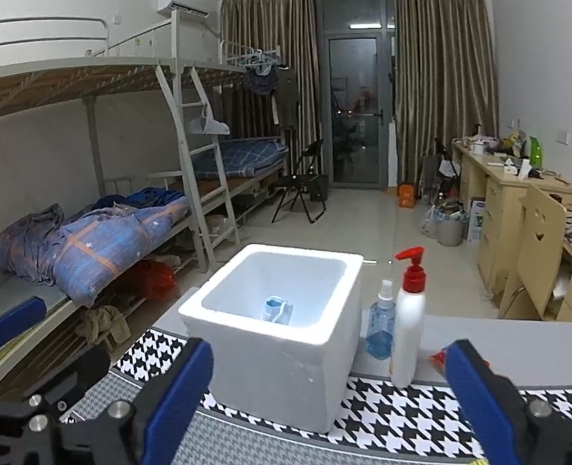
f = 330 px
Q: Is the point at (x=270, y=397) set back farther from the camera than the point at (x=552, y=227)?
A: no
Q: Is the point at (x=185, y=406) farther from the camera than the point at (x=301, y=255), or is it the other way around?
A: point at (x=301, y=255)
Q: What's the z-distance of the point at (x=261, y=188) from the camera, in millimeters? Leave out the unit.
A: 3523
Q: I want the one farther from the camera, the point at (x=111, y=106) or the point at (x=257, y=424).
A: point at (x=111, y=106)
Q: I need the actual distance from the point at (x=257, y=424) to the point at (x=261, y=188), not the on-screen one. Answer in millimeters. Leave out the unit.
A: 3252
